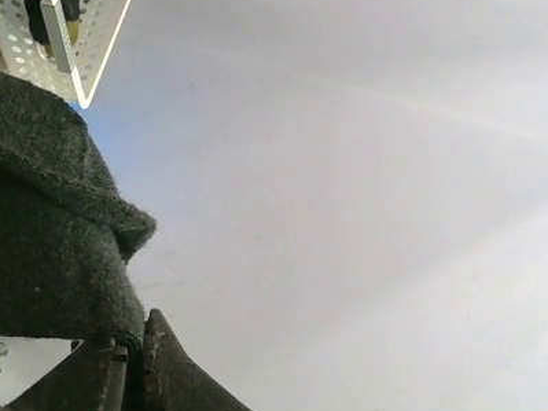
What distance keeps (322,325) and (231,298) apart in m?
0.127

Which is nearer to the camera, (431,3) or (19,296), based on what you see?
(19,296)

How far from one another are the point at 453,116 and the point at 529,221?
17.2cm

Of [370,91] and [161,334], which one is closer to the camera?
[161,334]

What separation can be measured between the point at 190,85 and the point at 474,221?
434 mm

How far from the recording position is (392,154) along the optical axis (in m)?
0.880

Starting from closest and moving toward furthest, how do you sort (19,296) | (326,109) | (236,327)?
(19,296)
(236,327)
(326,109)

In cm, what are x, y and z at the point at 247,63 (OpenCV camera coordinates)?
(-4.1, -20.5, 89.2)

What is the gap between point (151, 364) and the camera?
100mm

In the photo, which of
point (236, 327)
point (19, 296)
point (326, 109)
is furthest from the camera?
point (326, 109)

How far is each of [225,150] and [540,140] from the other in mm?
419

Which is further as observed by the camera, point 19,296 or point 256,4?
point 256,4

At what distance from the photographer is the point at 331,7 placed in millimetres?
915

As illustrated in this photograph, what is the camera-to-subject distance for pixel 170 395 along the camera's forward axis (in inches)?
3.35

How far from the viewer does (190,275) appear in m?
0.833

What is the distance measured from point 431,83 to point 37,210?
2.754 feet

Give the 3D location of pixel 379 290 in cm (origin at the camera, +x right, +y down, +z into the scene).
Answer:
(13.8, 11.7, 84.6)

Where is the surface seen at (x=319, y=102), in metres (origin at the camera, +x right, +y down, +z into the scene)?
(0.059, -0.145, 0.888)

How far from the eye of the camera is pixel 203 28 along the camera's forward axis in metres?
0.899

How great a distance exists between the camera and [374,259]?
2.797 feet

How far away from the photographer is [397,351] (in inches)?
32.78

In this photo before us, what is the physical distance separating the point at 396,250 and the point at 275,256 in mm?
161

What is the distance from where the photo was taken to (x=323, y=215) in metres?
0.859
